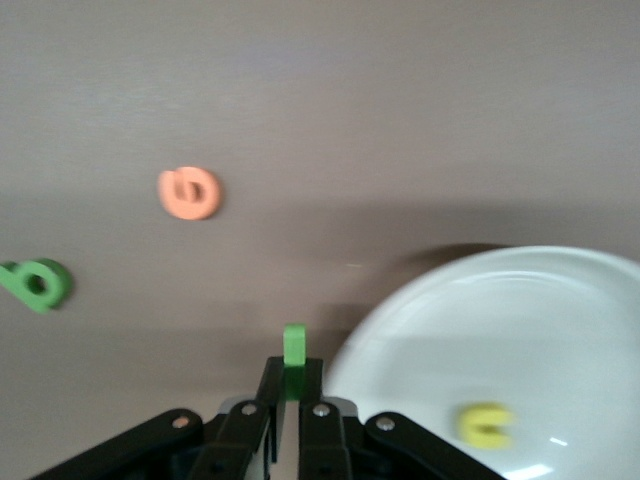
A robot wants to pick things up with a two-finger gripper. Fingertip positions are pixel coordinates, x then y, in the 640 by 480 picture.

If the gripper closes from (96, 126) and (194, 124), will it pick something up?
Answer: No

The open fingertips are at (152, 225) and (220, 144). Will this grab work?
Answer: Yes

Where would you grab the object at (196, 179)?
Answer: [[180, 145], [206, 239]]

